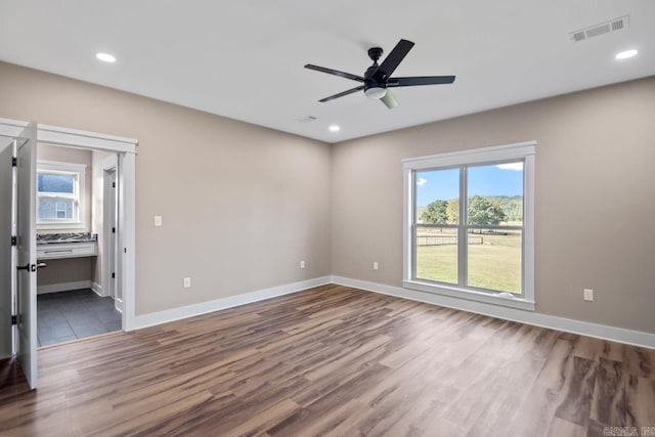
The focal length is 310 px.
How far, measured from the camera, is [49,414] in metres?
2.15

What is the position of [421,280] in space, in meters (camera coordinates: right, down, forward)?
(1.54, 1.03, 5.11)

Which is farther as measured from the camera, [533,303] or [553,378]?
[533,303]

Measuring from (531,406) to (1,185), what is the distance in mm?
4873

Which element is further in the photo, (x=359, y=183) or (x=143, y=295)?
(x=359, y=183)

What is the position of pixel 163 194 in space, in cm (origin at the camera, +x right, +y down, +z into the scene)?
(-211, -30, 399)

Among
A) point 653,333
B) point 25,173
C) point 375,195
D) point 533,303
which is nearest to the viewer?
point 25,173

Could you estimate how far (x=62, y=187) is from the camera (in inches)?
227

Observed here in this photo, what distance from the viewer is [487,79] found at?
131 inches

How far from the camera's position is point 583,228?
363 centimetres

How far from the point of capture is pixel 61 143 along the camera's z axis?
3244 mm

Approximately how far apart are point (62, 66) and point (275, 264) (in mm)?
3639

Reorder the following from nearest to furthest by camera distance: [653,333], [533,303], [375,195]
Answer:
1. [653,333]
2. [533,303]
3. [375,195]

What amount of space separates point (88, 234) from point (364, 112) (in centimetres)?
537

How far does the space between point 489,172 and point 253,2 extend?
12.2 ft

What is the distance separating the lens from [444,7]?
220 cm

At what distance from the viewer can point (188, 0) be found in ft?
6.95

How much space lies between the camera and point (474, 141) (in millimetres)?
4457

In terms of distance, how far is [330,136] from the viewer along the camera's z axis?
577 cm

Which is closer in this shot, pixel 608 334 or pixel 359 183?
pixel 608 334

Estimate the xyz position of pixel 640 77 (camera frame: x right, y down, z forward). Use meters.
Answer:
(3.30, -1.49, 3.28)

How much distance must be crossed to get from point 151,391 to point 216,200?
2.64 metres

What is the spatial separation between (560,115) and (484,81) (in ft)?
3.95
